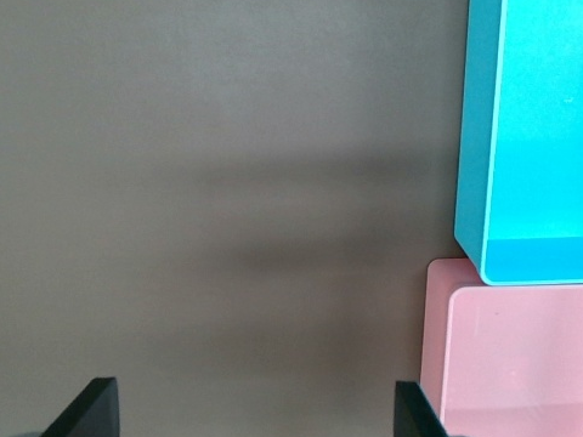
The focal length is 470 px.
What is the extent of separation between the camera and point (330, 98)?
1.592 feet

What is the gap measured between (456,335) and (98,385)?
1.624 feet

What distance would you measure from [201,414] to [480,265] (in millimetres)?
384

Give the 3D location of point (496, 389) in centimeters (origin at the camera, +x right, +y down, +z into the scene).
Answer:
(25.4, 21.2, 57.8)

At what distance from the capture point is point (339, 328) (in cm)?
55.5

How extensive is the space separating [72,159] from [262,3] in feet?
0.84

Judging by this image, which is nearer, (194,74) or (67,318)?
(194,74)

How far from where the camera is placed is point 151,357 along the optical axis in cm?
56.3

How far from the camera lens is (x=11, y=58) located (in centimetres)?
47.1

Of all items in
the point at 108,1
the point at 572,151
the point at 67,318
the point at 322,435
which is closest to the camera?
the point at 108,1

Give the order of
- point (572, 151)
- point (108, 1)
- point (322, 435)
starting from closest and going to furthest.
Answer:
point (108, 1) → point (572, 151) → point (322, 435)

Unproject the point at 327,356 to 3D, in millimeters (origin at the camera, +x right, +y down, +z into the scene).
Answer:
(43, 166, 565)

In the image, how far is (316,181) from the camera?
20.02 inches

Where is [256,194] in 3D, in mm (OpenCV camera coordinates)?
(-38, -26, 512)

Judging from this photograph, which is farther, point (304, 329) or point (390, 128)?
point (304, 329)

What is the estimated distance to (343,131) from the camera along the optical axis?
49.5 cm

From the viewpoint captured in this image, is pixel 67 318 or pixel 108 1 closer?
pixel 108 1

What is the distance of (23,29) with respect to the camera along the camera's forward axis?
1.521 ft

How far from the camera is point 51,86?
478mm

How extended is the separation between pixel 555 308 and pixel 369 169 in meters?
0.28

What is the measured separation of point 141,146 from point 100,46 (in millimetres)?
105

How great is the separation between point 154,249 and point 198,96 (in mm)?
176

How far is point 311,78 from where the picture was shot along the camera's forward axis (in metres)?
0.48
